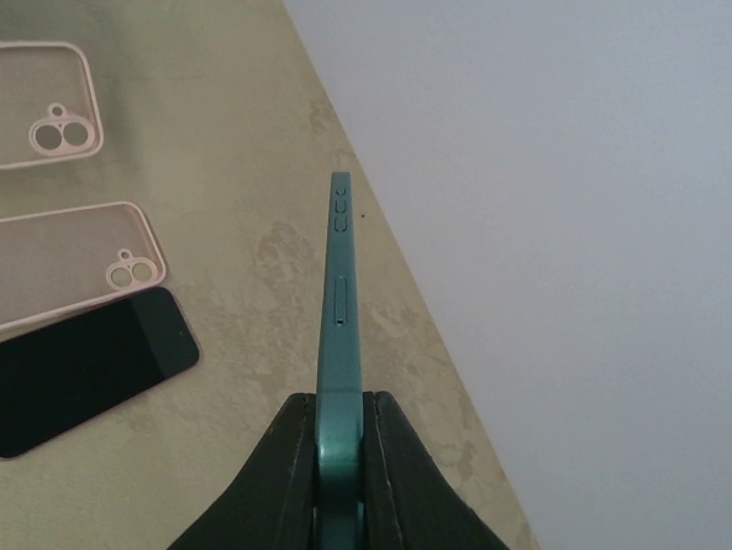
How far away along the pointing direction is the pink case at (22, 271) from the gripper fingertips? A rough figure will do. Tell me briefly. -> About 22 centimeters along the axis.
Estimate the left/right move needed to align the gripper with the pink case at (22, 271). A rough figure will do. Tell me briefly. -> Estimate: 22 centimeters to the left.
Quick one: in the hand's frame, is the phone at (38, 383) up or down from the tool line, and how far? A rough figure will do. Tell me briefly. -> Shift 14 centimeters down.
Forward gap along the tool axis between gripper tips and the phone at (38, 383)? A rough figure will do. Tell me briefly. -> 17 centimeters more.
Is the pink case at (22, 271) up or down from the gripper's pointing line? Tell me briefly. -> It's down.
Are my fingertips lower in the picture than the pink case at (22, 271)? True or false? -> True.
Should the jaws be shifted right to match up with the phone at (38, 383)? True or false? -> False
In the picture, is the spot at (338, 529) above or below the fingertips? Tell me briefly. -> In the picture, the spot at (338, 529) is below the fingertips.
